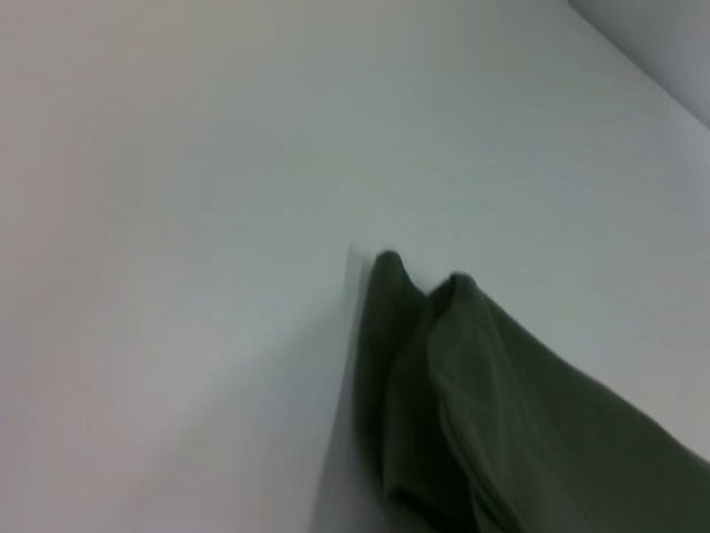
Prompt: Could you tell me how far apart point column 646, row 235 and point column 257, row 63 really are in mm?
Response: 383 mm

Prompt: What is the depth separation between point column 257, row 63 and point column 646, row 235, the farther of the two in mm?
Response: 202 mm

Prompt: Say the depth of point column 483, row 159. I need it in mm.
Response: 495 mm

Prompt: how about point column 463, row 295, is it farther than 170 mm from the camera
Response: Yep

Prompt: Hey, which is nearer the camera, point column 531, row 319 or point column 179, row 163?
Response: Point column 179, row 163

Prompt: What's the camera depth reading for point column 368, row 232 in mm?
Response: 363 mm

